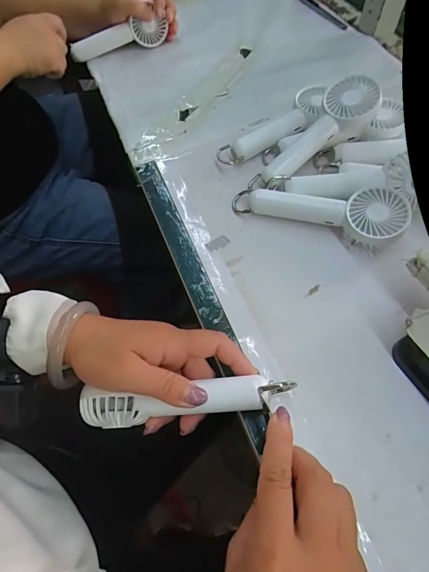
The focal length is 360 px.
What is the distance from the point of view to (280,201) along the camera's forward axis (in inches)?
13.99

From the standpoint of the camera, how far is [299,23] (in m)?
0.575

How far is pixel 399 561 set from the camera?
0.225 m

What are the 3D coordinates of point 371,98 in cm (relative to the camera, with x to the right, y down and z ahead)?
(15.9, -19.0, 36.2)

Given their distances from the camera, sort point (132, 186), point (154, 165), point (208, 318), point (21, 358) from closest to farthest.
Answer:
point (21, 358)
point (208, 318)
point (154, 165)
point (132, 186)

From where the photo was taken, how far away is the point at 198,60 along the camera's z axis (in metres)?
0.531

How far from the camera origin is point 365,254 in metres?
0.346

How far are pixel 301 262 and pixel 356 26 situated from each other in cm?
46.2

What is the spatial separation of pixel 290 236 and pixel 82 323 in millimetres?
208

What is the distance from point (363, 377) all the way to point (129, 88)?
1.555 ft

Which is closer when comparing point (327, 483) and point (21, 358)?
point (327, 483)

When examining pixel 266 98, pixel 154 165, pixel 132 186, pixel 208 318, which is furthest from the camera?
pixel 132 186

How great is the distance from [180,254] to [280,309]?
0.111 metres

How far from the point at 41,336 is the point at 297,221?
252mm

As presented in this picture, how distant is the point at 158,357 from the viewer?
0.262 metres

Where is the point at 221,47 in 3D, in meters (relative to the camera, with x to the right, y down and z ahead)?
(0.011, -0.365, 0.546)

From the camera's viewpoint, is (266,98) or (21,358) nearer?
(21,358)

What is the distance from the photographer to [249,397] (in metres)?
0.257

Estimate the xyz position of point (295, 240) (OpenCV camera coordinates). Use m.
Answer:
(0.080, -0.045, 0.352)

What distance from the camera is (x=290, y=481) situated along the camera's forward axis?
206mm

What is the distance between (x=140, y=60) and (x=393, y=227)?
44.9cm

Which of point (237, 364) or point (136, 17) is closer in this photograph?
point (237, 364)

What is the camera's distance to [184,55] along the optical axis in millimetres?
538
